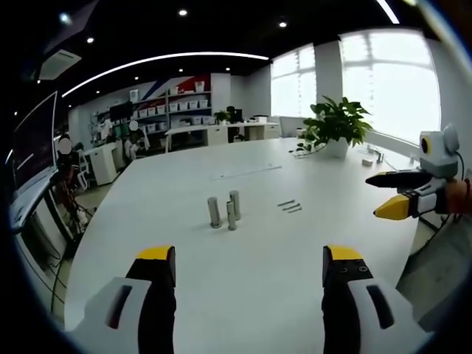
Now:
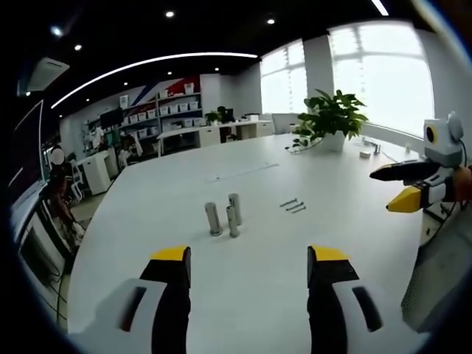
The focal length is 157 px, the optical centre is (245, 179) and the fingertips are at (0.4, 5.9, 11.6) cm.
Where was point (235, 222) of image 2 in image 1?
[234, 217]
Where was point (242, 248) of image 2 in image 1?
[239, 241]
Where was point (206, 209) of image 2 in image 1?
[208, 203]
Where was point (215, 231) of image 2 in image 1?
[215, 223]
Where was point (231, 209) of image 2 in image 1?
[231, 204]
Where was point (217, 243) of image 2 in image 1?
[216, 235]
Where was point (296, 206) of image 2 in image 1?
[293, 206]
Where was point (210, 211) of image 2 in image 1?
[212, 205]
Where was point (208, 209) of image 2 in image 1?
[210, 203]
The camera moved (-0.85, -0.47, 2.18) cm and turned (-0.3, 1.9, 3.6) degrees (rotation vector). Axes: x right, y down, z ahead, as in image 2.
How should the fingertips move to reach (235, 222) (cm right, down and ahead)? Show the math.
In image 1: (234, 217)
Lens distortion: small
With the camera's turn undone = (234, 217) rotated by (0.3, -1.9, -3.6) degrees = (231, 217)
Parallax in y = 217 − 222 = -5 px, too small to triangulate
Depth ≈ 27.2 cm
Right of the camera ≈ -1.7 cm
Down from the camera ≈ 7.6 cm
Offset = (right, down, depth) − fingertips = (-1.7, 7.6, 27.2) − (0.4, 5.9, 11.6) = (-2.1, 1.7, 15.6) cm
Is that point where the fingertips would close? no
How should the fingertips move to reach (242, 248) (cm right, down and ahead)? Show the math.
In image 1: (239, 241)
Lens distortion: small
With the camera's turn undone = (239, 241) rotated by (0.3, -1.9, -3.6) degrees = (238, 241)
Parallax in y = 241 − 248 = -7 px, too small to triangulate
Depth ≈ 25.0 cm
Right of the camera ≈ -0.6 cm
Down from the camera ≈ 11.8 cm
Offset = (right, down, depth) − fingertips = (-0.6, 11.8, 25.0) − (0.4, 5.9, 11.6) = (-1.0, 5.9, 13.4) cm
Is that point where the fingertips would close? no
